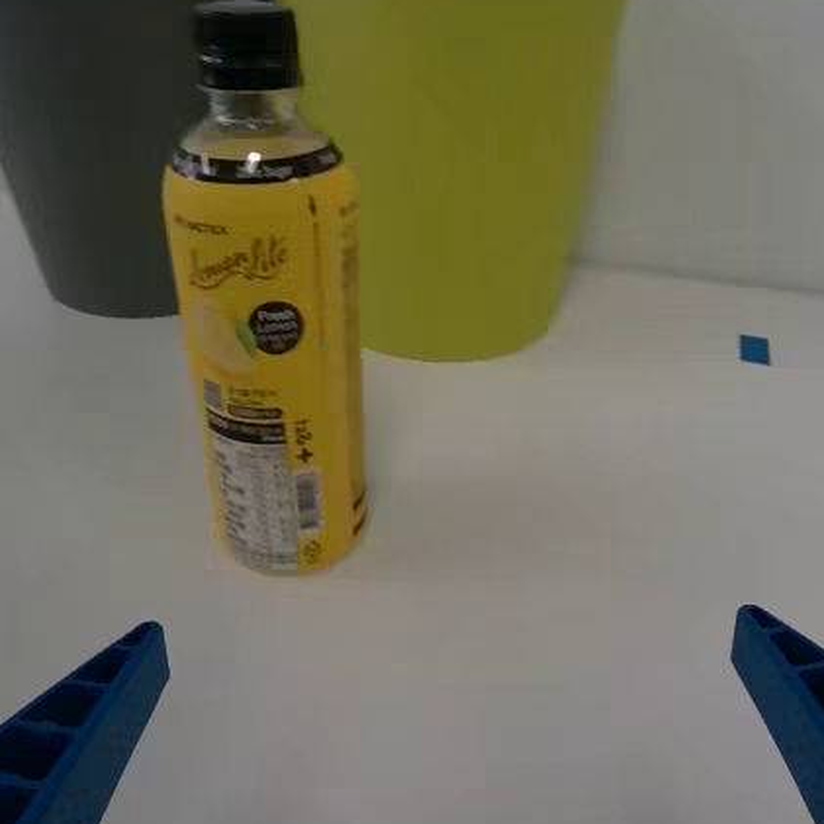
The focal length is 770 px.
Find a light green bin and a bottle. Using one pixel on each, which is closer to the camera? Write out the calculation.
Light green bin: pixel (468, 96), depth: about 36.6 cm
Bottle: pixel (263, 231), depth: about 23.1 cm
Depths: 23.1 < 36.6
Closer: bottle
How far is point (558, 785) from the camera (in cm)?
24.5
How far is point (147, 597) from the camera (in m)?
0.302
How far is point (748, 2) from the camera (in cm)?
47.7
